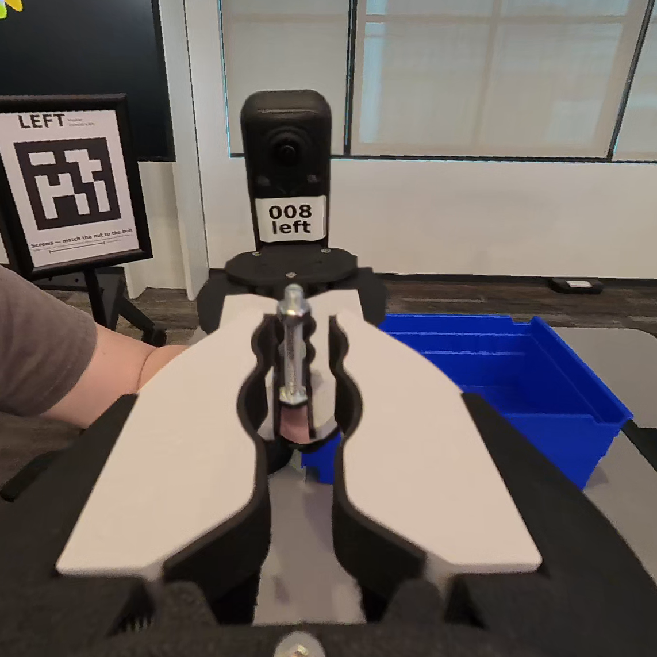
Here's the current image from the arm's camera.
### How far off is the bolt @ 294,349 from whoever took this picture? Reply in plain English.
Relative to the camera, the bolt @ 294,349 sits at a depth of 147 mm.

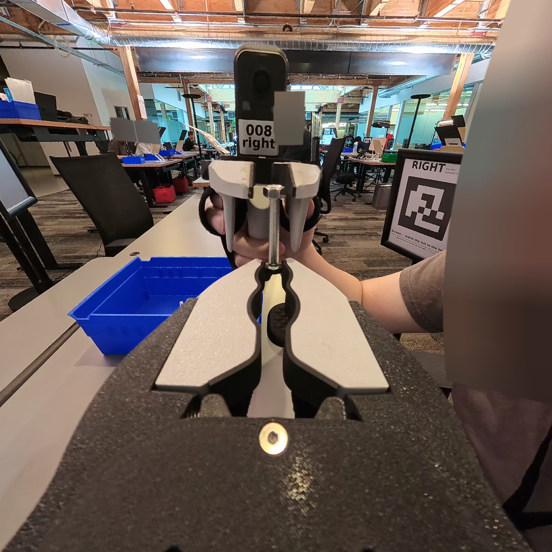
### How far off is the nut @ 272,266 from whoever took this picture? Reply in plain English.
Relative to the camera, the nut @ 272,266 sits at a depth of 131 mm.

